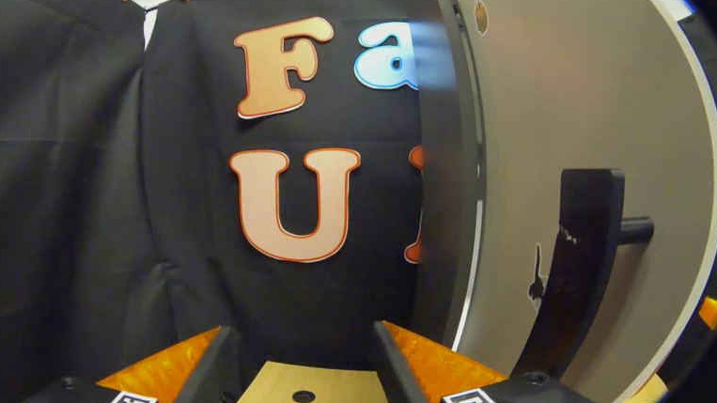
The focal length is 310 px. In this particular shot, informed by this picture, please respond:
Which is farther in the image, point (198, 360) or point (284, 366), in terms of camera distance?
point (284, 366)

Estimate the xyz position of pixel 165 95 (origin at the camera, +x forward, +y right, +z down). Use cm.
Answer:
(67.4, -53.4, -34.8)

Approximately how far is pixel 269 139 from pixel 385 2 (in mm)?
566

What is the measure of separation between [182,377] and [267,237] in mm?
661

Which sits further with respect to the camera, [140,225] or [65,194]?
[140,225]

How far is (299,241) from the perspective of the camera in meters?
0.719

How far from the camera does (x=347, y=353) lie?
0.768 meters

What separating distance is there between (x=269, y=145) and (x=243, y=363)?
2.485 ft

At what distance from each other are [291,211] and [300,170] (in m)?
0.116

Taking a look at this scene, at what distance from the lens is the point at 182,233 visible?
714mm

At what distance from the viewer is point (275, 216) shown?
0.712m

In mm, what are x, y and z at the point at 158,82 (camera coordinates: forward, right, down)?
(667, -568, -402)

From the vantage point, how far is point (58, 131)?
1.234ft

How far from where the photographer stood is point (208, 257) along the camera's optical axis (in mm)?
739

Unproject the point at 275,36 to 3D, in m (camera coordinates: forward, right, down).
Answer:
(0.679, -0.204, -0.513)

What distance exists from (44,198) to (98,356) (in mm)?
450

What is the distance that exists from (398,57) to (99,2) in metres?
0.859

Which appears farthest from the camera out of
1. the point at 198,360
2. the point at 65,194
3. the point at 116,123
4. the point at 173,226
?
the point at 173,226

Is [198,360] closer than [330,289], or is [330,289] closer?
[198,360]

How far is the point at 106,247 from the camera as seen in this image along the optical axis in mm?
522

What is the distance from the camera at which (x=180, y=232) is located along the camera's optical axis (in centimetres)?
71.3

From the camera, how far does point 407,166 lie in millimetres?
703

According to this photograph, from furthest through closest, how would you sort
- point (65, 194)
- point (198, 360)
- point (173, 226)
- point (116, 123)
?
point (173, 226) > point (116, 123) > point (65, 194) > point (198, 360)
